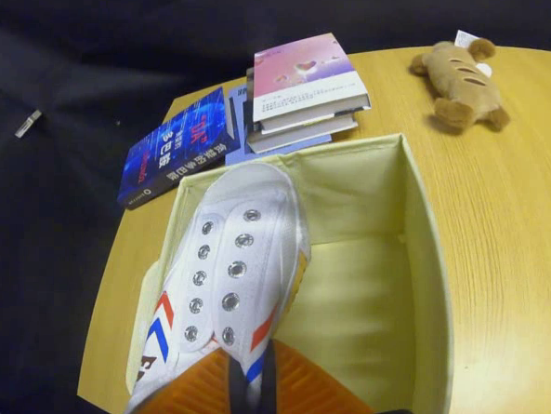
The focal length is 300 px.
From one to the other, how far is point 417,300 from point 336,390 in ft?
0.625

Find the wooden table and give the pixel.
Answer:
(526, 246)

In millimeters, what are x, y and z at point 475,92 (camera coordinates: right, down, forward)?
(285, -188, 336)

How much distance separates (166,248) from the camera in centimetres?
22.3

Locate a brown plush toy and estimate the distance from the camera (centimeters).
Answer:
[462,89], 34.5 centimeters

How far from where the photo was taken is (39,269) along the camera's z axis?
61.5cm

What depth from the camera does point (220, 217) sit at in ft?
0.565

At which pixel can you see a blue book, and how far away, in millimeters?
[177,143], 506 millimeters

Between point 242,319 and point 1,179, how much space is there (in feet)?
2.720

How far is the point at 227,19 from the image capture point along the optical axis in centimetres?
55.1

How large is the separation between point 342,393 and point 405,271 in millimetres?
238

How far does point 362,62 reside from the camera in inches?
22.61

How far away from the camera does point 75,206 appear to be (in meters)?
0.761

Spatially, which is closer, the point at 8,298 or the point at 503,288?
the point at 503,288

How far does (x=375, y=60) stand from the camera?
565mm

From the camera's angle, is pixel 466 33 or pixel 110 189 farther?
pixel 110 189

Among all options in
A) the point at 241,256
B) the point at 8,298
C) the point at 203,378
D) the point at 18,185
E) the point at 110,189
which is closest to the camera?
the point at 203,378

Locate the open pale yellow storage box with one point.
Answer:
(428, 284)

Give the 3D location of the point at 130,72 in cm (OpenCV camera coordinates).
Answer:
(-38.7, -43.1, 69.2)

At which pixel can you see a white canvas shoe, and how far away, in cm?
[229,266], 14.9 cm

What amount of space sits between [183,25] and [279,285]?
703 mm

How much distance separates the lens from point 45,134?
0.686 meters
